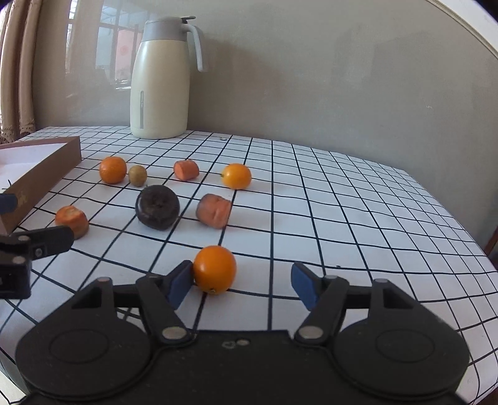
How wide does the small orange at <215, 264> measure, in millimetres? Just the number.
25
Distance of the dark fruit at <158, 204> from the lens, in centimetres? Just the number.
20.2
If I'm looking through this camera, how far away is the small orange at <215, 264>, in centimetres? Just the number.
13.0
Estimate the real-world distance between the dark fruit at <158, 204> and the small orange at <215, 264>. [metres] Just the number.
0.102
